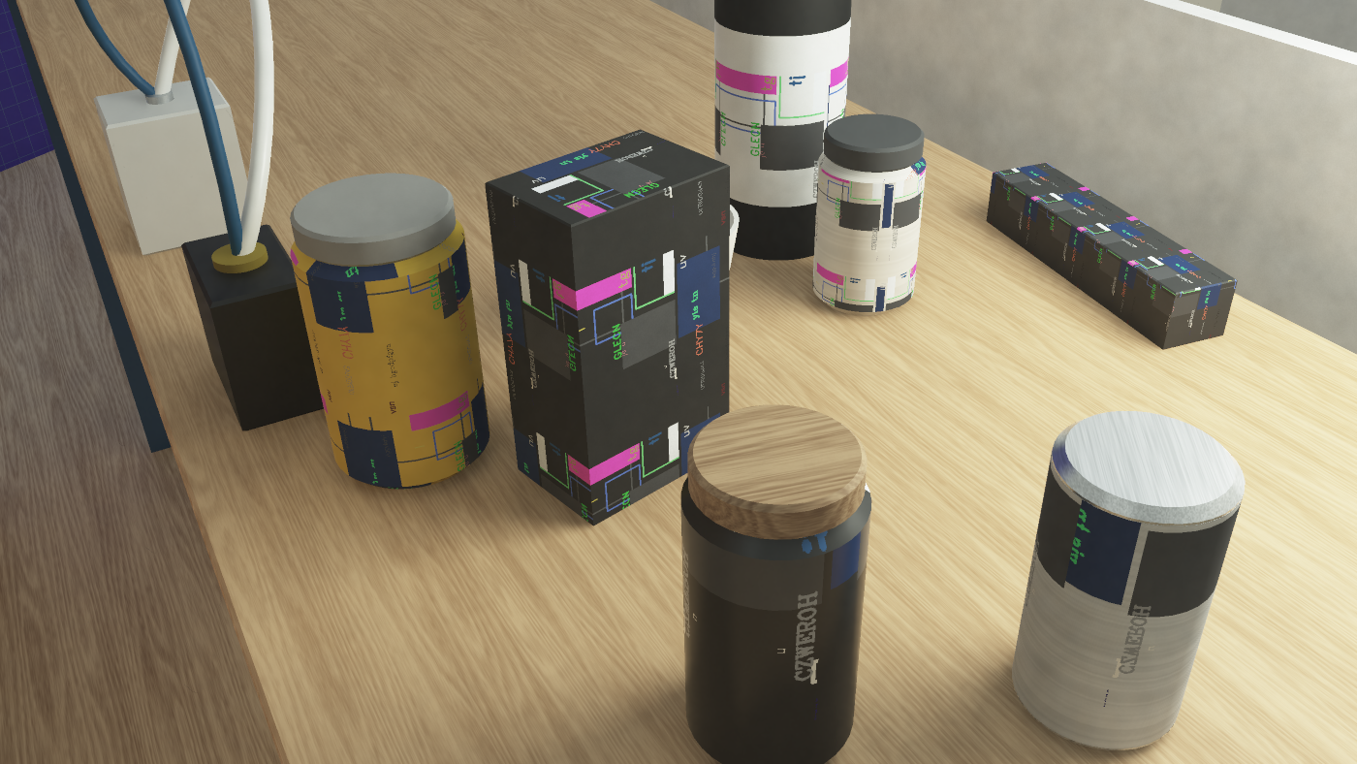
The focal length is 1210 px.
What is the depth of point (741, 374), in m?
0.711
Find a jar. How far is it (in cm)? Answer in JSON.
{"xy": [773, 584], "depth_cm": 40.8}
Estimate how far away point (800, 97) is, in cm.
77.0
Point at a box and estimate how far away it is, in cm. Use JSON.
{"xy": [1112, 256], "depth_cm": 75.0}
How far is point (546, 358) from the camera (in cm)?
56.8
